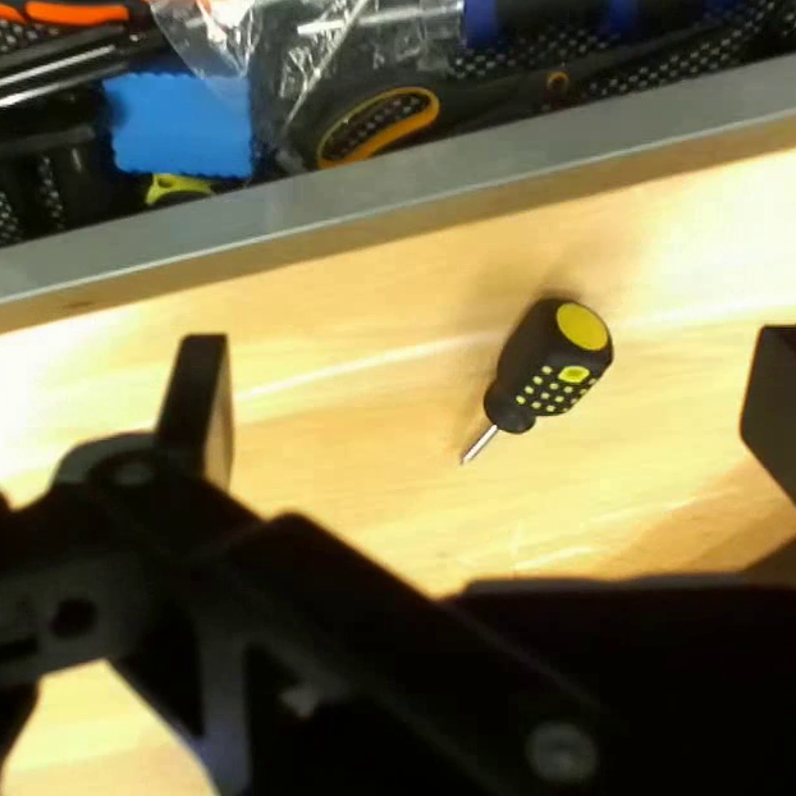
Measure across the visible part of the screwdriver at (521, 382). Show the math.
True size: about 3.8 cm
Opposite edges: (497, 365), (564, 412)
Size in pixels = sqrt((564 - 497)^2 + (412 - 365)^2) = 82 px
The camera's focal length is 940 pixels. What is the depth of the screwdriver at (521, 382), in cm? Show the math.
Distance from the camera = focal length * true size / size in pixels = 940 * 3.8 / 82 = 43.6 cm
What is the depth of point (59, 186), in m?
0.445
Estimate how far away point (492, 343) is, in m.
0.441
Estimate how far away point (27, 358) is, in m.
0.397
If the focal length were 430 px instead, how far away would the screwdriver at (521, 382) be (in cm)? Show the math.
Distance from the camera = focal length * true size / size in pixels = 430 * 3.8 / 82 = 19.9 cm
